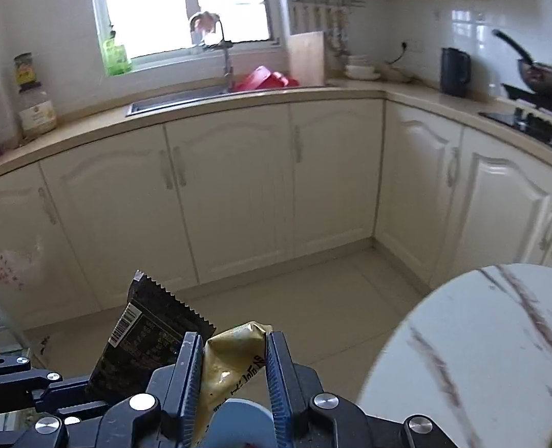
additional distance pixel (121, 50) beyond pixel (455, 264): 16.2 centimetres
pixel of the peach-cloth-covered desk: not visible
